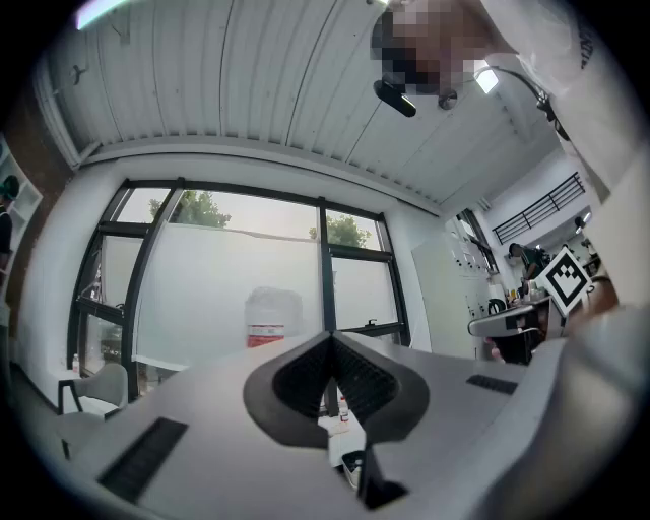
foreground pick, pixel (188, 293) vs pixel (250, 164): pixel (188, 293)
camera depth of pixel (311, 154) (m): 1.46
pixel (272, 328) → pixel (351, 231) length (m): 1.49
